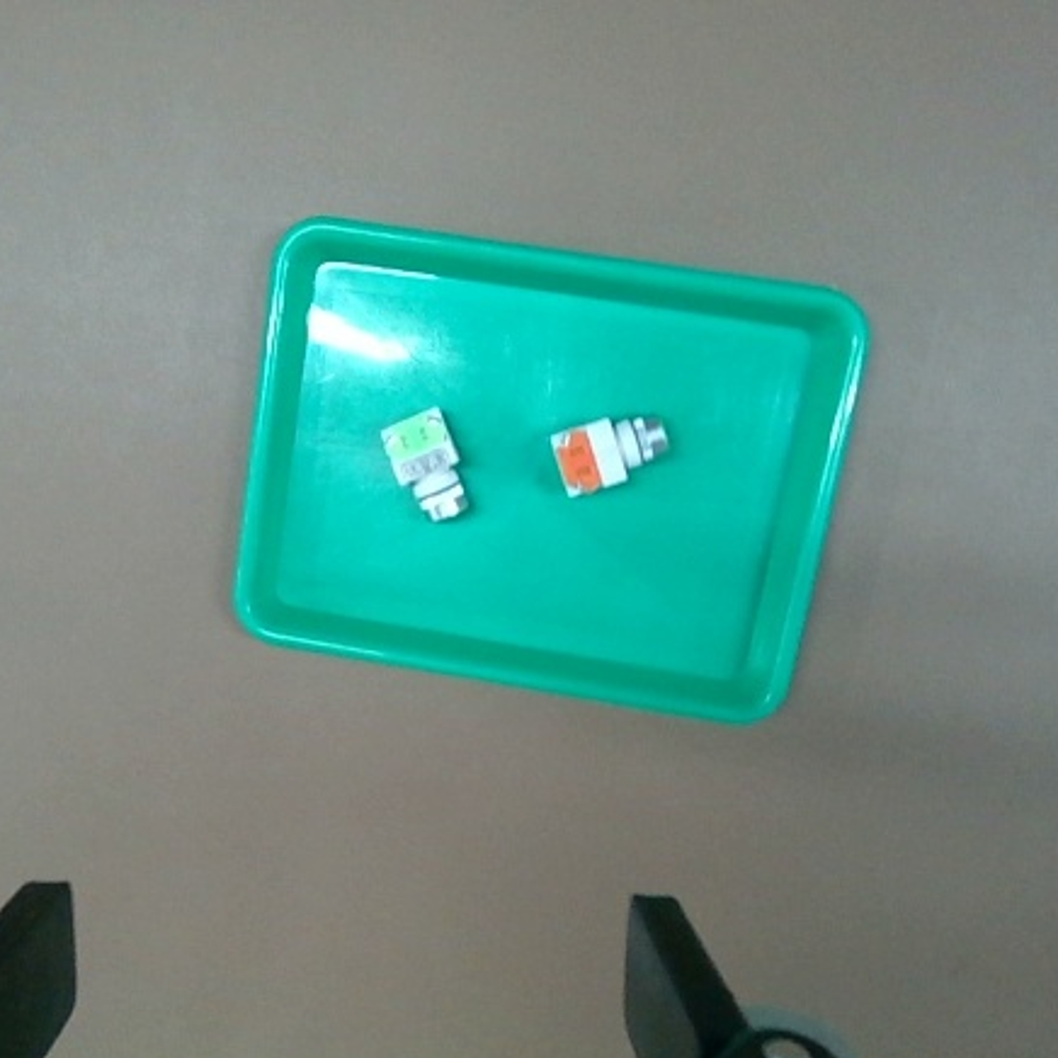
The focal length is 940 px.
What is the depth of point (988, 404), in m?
0.537
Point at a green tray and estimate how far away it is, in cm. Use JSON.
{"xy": [653, 593], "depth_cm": 57.6}
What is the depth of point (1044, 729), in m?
0.567
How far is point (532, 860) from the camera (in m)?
0.613
